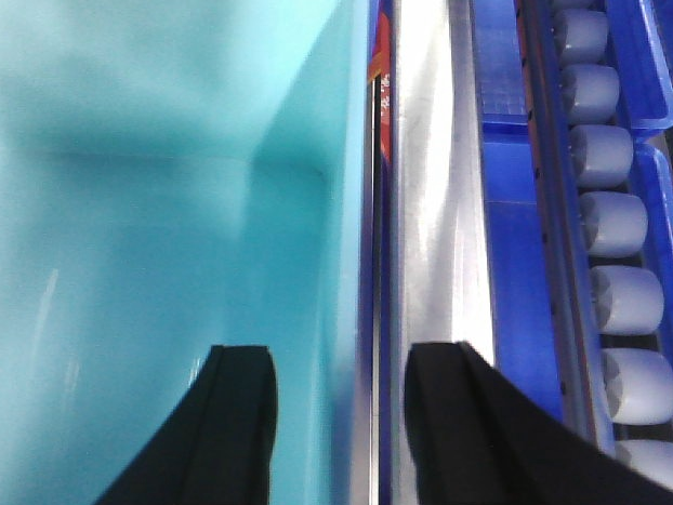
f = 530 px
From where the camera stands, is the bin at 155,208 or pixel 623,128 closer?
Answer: Going with the bin at 155,208.
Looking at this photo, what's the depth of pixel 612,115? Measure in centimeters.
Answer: Depth: 26.8 centimeters.
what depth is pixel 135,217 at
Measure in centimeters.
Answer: Depth: 22.2 centimeters.
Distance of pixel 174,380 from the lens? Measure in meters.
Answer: Roughly 0.209 meters from the viewpoint.
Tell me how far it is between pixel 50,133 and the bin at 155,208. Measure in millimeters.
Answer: 53 millimeters
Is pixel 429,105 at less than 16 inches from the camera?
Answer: Yes
